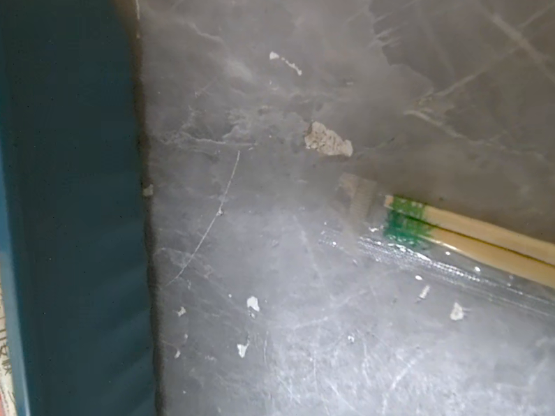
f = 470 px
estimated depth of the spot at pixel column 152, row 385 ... 17.8 centimeters
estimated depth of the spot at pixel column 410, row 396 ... 14.7 centimeters
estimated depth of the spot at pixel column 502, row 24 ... 12.1 centimeters
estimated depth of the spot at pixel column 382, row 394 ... 15.0 centimeters
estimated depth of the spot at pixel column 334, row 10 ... 13.6 centimeters
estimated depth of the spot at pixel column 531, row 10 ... 11.8 centimeters
